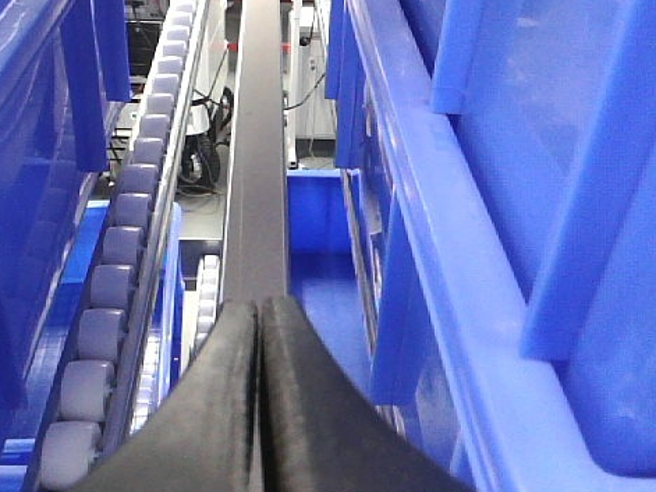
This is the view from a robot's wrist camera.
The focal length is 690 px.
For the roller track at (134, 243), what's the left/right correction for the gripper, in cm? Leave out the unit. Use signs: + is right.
-7.6
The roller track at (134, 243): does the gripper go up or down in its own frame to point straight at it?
down
